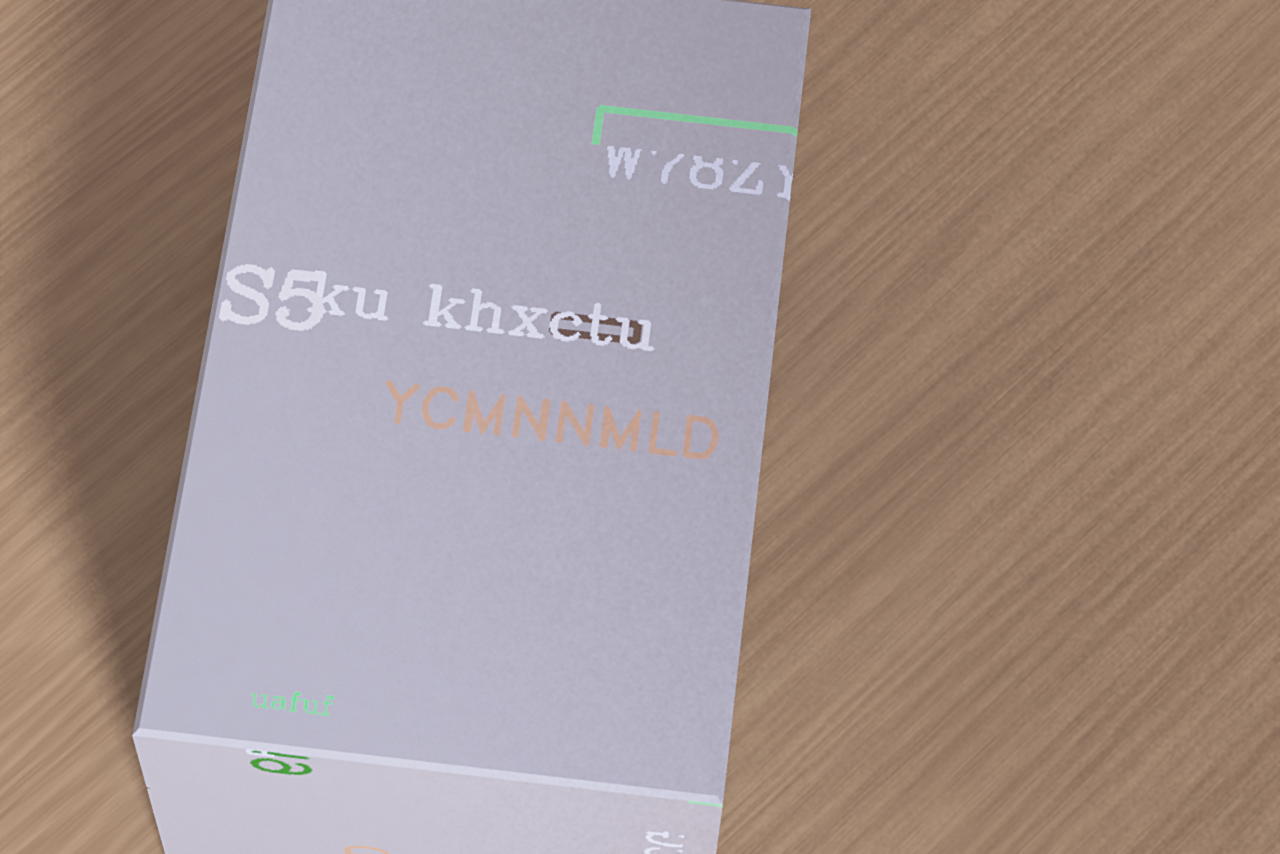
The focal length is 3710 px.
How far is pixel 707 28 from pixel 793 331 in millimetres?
68

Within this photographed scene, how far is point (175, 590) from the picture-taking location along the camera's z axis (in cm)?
47.2

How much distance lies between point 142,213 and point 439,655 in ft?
0.42

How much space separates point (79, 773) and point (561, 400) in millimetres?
98

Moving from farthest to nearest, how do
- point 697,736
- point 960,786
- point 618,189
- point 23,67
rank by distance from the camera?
point 23,67 → point 960,786 → point 618,189 → point 697,736

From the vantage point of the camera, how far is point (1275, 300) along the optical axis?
1.859ft

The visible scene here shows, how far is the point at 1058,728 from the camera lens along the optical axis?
1.758 ft

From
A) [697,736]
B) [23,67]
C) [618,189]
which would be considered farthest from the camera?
[23,67]

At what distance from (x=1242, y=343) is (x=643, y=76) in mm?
113

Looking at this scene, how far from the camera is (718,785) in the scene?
0.46 metres

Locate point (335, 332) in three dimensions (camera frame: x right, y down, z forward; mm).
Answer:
(-40, -12, 488)

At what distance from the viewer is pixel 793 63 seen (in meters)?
0.51

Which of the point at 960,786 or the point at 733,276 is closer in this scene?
the point at 733,276

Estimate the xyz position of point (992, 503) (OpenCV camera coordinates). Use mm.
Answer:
(52, 11, 551)

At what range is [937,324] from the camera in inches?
22.17

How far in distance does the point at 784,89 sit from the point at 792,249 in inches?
2.58

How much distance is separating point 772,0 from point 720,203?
98 mm

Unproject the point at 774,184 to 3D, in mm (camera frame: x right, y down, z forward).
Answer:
(18, -33, 499)

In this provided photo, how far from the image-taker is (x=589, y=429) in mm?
483

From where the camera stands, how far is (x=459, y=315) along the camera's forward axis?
0.49 meters

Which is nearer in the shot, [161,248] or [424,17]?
[424,17]

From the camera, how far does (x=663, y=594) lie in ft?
1.55

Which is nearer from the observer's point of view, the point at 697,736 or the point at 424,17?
the point at 697,736
